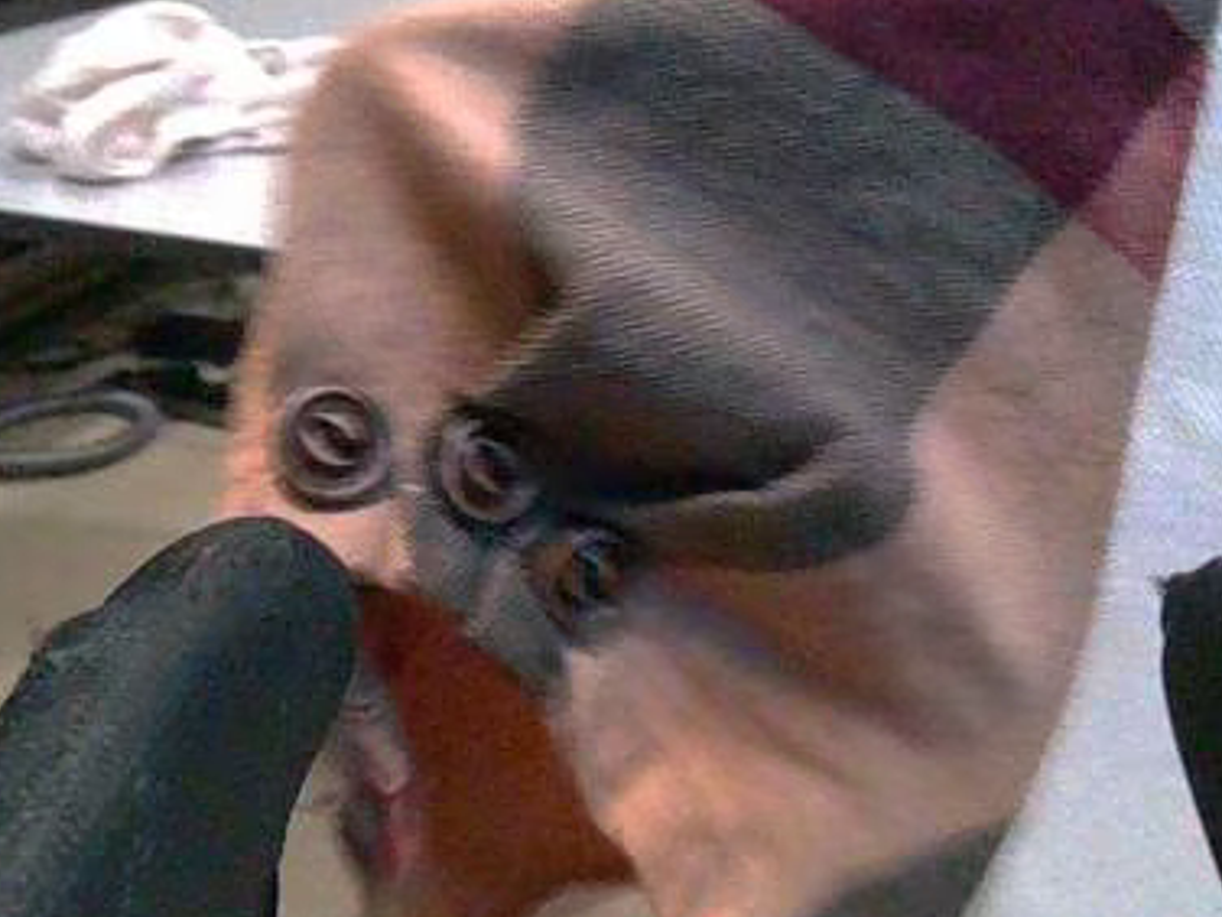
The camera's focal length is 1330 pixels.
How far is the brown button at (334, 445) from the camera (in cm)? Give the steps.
Actual size ≈ 1.1 cm
Endpoints: (334, 388), (334, 508)
Size in the image = 508 − 388 = 120 px
Distance from the camera = focal length × actual size / size in the image = 1330 × 1.1 / 120 = 12.2 cm
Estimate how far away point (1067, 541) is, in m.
0.128
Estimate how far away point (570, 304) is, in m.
0.107
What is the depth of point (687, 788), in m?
0.128
